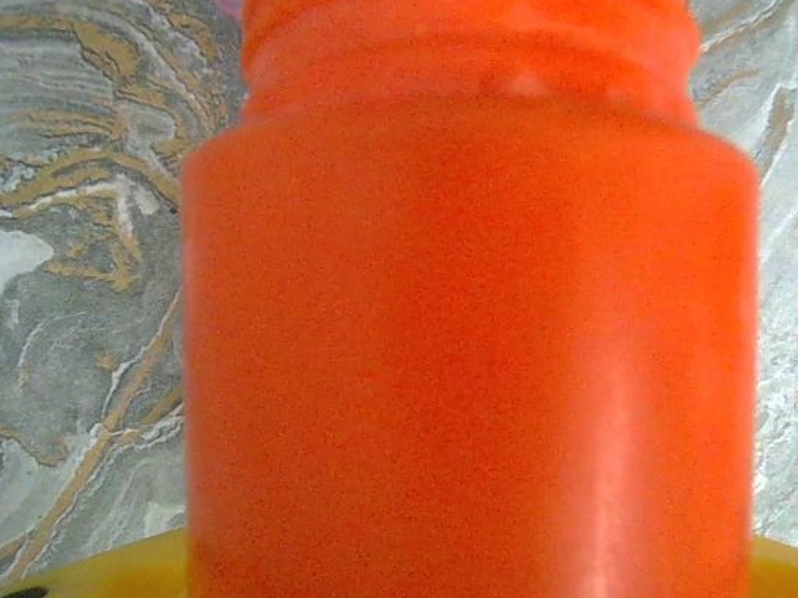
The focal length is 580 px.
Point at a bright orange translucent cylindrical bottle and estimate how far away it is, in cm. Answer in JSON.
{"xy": [468, 238], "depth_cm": 4.5}
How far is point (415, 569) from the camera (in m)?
0.04
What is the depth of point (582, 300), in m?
0.04
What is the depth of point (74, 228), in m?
0.09
